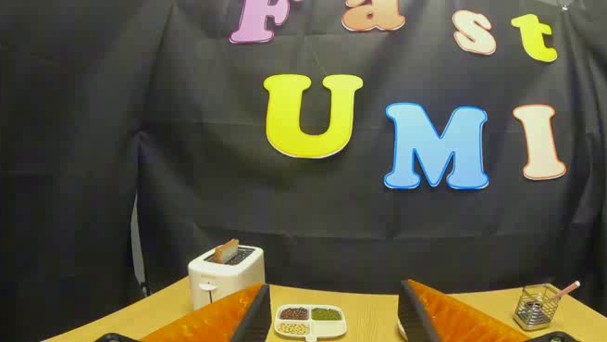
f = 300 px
Question: How far does the camera sit from the point at (344, 95) in m?
Answer: about 0.929 m

Question: Need depth of the point at (555, 279) from the camera. In m, please.
Answer: about 0.726 m

Question: Kindly provide the distance between the point at (109, 273) and the point at (555, 279). In m, please.
Answer: about 1.539 m

Question: depth from camera for the point at (221, 159)
In m, please.
Answer: about 0.961 m

